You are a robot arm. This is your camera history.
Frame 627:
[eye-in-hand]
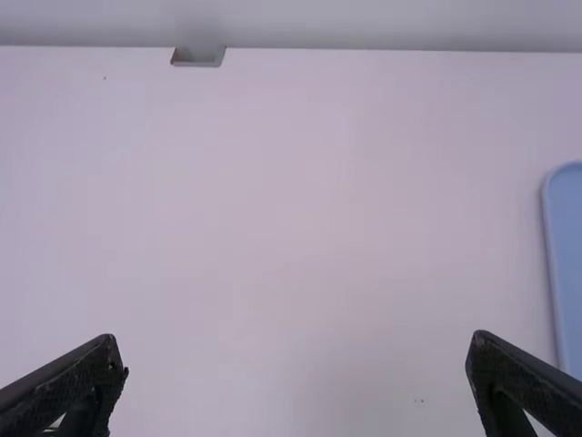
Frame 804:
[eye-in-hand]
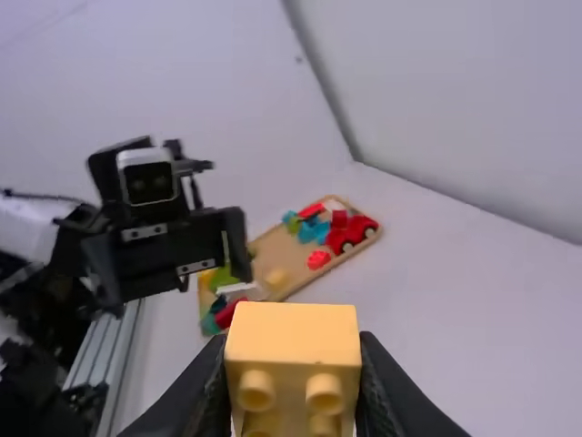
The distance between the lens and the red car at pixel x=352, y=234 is 636 mm.
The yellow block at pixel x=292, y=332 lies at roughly 85 mm from the camera.
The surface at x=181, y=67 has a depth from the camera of 803 mm.
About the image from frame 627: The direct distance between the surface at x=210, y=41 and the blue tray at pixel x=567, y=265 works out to 444 mm.
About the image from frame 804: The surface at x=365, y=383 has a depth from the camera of 78 mm.
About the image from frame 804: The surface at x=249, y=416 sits 87 mm from the camera.
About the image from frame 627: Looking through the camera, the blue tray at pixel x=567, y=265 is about 278 mm away.
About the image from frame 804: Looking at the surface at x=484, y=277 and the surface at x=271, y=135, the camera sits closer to the surface at x=484, y=277.
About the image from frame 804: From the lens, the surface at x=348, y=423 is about 88 mm away.
